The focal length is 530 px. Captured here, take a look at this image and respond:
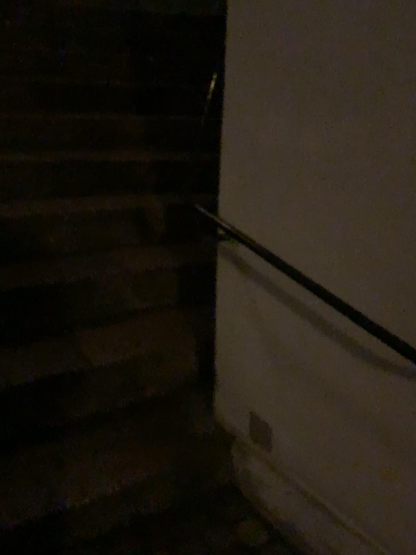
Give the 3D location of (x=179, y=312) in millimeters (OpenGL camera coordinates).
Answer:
(-113, -143, -2146)

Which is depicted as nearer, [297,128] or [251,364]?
[297,128]

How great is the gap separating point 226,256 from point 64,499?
80cm

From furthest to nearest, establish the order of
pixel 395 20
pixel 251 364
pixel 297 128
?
1. pixel 251 364
2. pixel 297 128
3. pixel 395 20

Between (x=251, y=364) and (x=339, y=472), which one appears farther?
(x=251, y=364)

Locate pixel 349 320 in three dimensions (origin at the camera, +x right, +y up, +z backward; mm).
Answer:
(286, -86, -1072)

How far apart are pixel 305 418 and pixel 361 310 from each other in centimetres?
38

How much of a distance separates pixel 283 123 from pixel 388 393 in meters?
0.67

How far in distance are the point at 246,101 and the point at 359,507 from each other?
3.45ft

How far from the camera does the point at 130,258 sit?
221cm

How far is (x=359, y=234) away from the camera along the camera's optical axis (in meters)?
1.15

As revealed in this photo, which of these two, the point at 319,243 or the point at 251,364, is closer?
the point at 319,243

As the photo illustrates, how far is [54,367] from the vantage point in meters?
1.74

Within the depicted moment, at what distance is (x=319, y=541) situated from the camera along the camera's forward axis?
55.1 inches

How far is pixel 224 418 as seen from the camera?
171 centimetres

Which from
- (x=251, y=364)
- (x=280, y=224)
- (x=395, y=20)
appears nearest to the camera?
(x=395, y=20)

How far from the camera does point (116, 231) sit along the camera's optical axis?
2319 millimetres

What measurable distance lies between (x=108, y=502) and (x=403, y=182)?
112 centimetres

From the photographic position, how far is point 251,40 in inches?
51.9

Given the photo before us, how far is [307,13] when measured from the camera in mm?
1163

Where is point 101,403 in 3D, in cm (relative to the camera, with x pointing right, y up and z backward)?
(-36, -43, -179)

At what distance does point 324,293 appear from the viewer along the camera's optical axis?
3.57 feet

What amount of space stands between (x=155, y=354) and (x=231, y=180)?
720 mm
